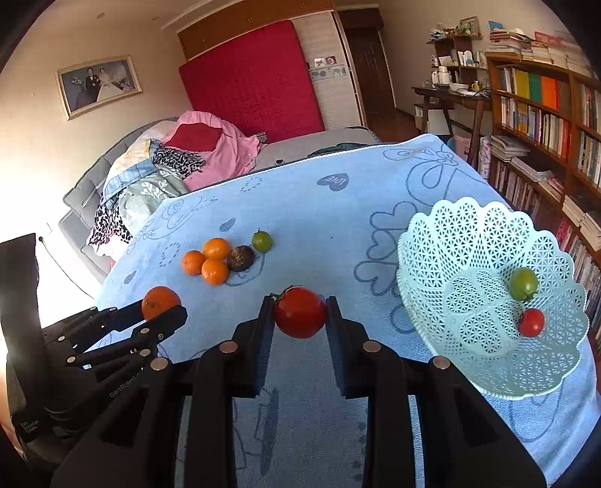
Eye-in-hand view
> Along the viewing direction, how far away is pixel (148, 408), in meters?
0.043
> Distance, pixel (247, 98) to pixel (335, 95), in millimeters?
1246
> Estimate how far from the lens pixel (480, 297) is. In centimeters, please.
17.3
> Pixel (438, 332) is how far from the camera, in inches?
6.1
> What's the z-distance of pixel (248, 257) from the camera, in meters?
0.313
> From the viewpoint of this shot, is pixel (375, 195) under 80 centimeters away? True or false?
true
